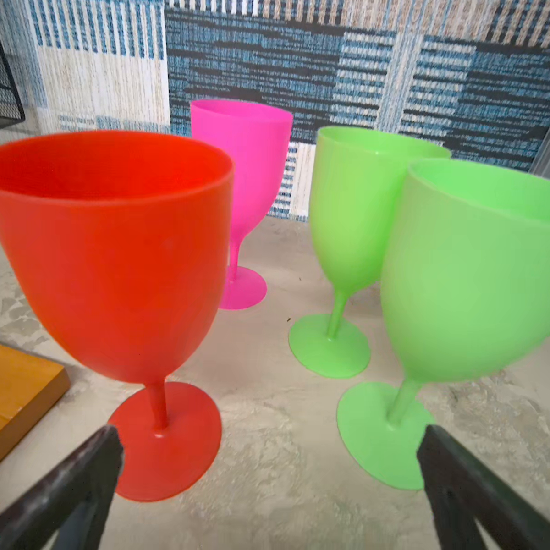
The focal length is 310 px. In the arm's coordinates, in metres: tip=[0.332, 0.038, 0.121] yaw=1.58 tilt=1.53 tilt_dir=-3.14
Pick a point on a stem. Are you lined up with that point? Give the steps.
Stem: pixel (409, 390)
Where the gripper would land if lowered vertically: below the image
Gap right in the image ≈ 0.094 m
Gap up in the image ≈ 0.076 m
Image right, in the arm's axes = (cos(yaw), sin(yaw)) = (cos(1.58), sin(1.58)) = (-0.009, 1.000)
Image up, in the arm's axes = (-sin(yaw), cos(yaw)) = (-1.000, -0.009)
Move = gap right × image right + gap up × image up = 0.094 × (-0.009, 1.000) + 0.076 × (-1.000, -0.009) = (-0.077, 0.093) m
New position = tip + move = (0.332, 0.038) + (-0.077, 0.093) = (0.255, 0.131) m
Distance to move = √((-0.077)² + 0.093²) = 0.121 m
Lined up (within 0.02 m)? 0.121 ≥ 0.02, so no
